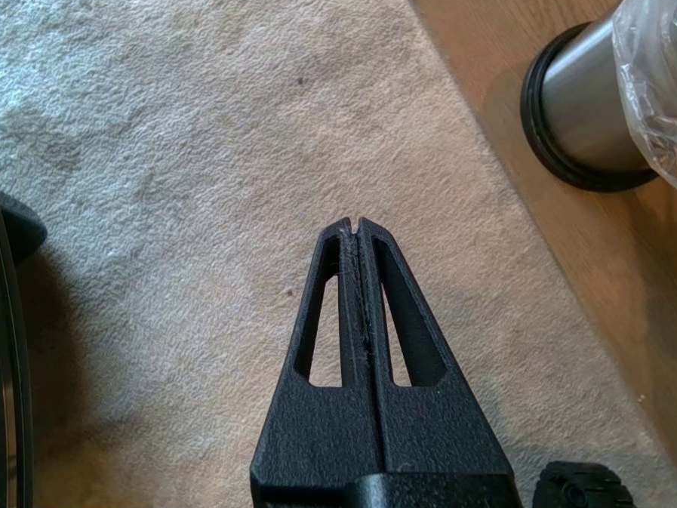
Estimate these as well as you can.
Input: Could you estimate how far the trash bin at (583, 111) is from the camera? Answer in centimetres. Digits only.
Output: 60.4
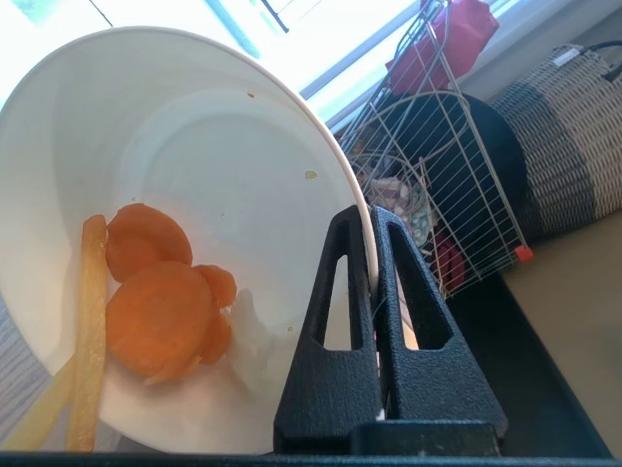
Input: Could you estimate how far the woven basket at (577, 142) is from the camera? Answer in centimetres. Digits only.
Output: 80.5
